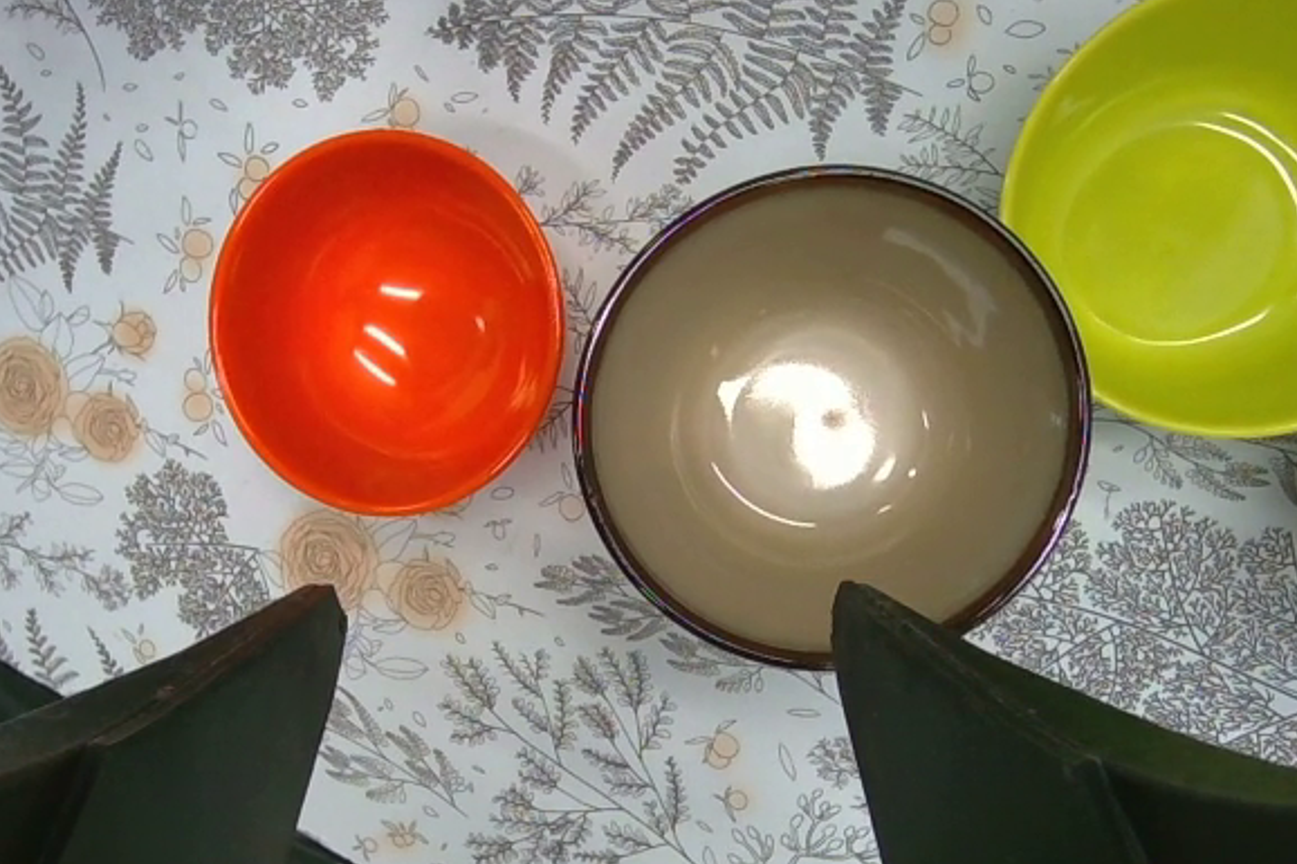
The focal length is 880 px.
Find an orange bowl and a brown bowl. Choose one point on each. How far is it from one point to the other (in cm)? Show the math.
Orange bowl: pixel (384, 313), depth: about 28.4 cm
Brown bowl: pixel (833, 384), depth: about 24.2 cm
Gap across the image: about 13.6 cm
Depth gap = 28.4 - 24.2 = 4.2 cm
Straight-line distance = sqrt(gap across the image^2 + depth gap^2) = sqrt(13.6^2 + 4.2^2) = 14.2 cm
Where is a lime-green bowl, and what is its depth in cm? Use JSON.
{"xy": [1158, 178], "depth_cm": 25.0}
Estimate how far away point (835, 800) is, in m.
0.302
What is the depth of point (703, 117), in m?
0.285
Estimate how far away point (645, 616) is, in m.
0.309
